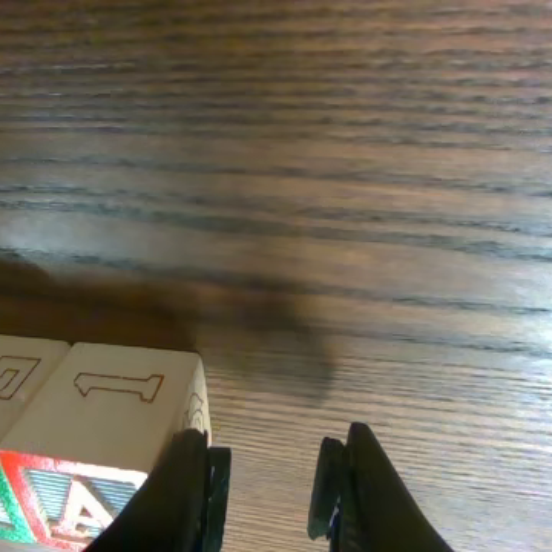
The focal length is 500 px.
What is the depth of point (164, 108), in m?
0.081
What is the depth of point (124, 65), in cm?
7.9
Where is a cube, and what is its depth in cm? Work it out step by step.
Pixel: (124, 396)
Opposite edges: (20, 501), (181, 352)
Apparent size = sqrt((181 - 20)**2 + (501 - 352)**2) = 219 px
Real size ~ 4.2 cm
Depth = focal length * real size / apparent size = 500 * 4.2 / 219 = 9.6 cm
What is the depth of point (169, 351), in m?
0.106
